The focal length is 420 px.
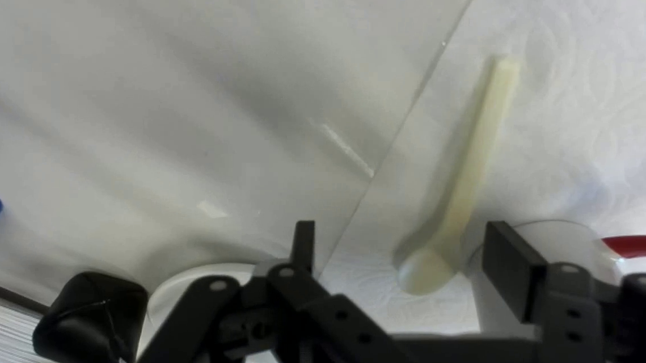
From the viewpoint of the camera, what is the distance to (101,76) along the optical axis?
17.5cm

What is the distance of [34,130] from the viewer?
0.20 m

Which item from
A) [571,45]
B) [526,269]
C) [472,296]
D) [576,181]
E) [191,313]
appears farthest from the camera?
[472,296]

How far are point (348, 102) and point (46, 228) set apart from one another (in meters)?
0.20

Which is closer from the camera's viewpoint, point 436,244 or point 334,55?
point 334,55

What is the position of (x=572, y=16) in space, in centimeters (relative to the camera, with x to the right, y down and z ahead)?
(8.8, -5.8, 14.6)

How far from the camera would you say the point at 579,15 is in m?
0.15

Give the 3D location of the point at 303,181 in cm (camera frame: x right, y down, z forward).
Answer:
(-1.0, 0.0, 20.8)

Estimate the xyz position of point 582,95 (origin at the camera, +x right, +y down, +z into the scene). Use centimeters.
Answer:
(10.4, -3.4, 16.7)

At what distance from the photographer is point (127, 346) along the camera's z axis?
25.4cm

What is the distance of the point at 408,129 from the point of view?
0.18 m

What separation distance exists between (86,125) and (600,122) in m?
0.23

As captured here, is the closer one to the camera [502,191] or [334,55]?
[334,55]

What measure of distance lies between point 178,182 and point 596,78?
192 millimetres

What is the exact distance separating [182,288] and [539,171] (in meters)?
0.20

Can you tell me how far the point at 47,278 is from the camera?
0.917 feet

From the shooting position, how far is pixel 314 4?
0.494ft

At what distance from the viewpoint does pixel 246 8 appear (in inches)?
6.03

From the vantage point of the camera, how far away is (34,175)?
0.710 feet

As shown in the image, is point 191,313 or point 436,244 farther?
point 436,244

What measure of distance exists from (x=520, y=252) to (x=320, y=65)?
0.10 meters

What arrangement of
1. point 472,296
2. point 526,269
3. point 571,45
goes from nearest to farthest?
point 526,269
point 571,45
point 472,296

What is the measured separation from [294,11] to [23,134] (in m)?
0.14
